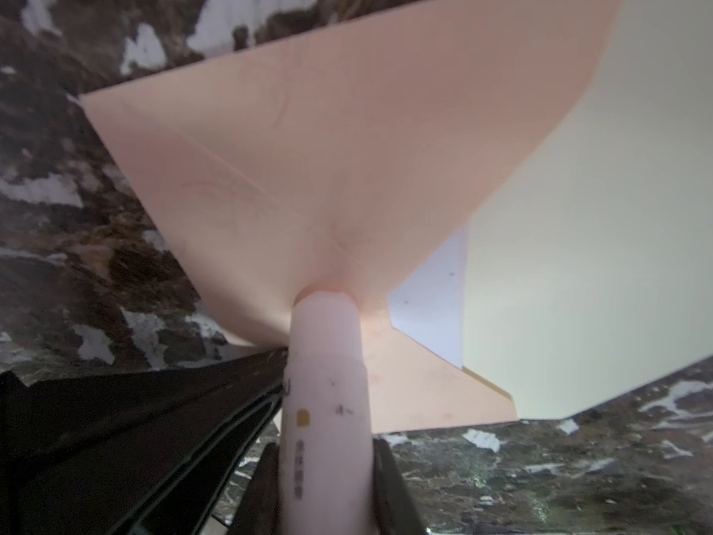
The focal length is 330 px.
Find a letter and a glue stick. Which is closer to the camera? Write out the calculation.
Letter: at (433, 309), depth ≈ 11.2 cm
Glue stick: at (326, 388), depth ≈ 8.6 cm
Compare the depths: 8.6 < 11.2
Closer: glue stick
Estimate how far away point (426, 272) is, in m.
0.10
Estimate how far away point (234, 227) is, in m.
0.10
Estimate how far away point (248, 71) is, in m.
0.07
